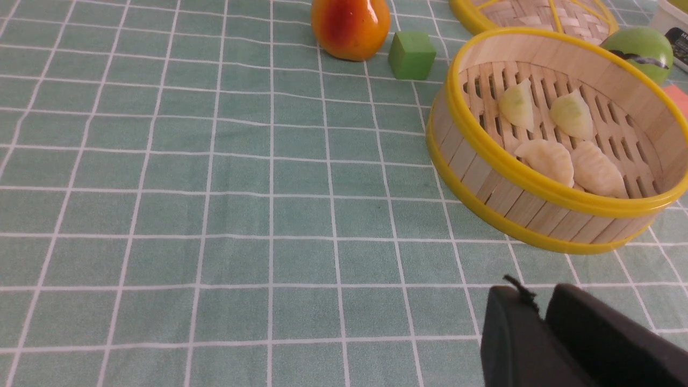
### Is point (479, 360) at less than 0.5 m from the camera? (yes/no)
Yes

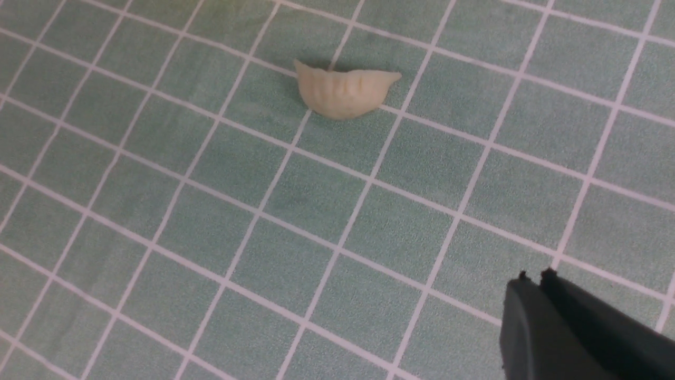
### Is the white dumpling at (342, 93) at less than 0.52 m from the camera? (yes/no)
Yes

